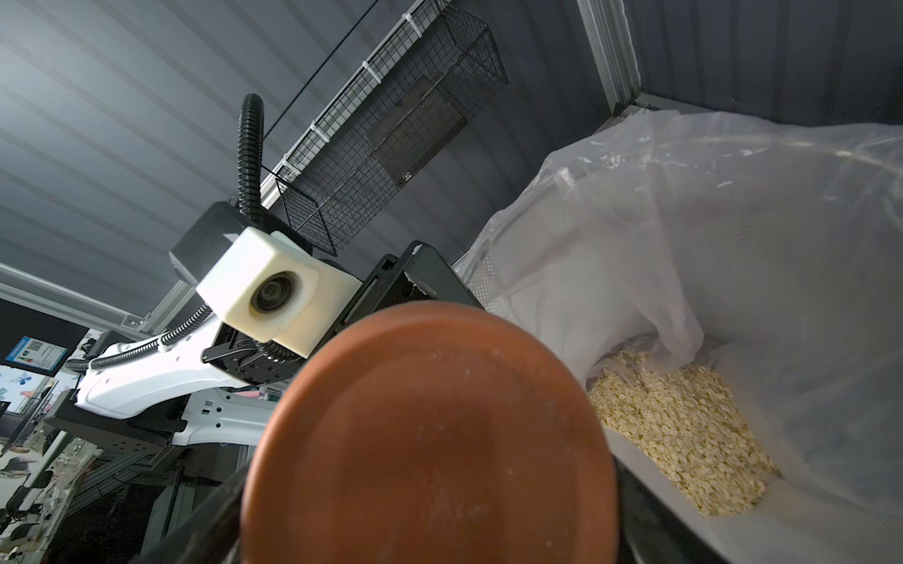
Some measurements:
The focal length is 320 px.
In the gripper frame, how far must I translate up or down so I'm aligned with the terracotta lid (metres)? Shift 0.024 m up to line up.
